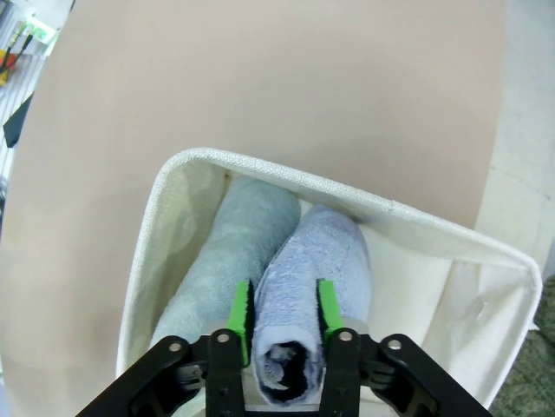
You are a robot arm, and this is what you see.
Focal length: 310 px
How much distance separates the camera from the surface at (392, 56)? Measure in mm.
301
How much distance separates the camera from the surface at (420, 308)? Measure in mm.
301
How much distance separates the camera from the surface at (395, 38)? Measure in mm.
299
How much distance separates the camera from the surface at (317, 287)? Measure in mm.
133
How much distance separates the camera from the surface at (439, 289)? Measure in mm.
297
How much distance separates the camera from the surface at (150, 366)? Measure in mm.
86
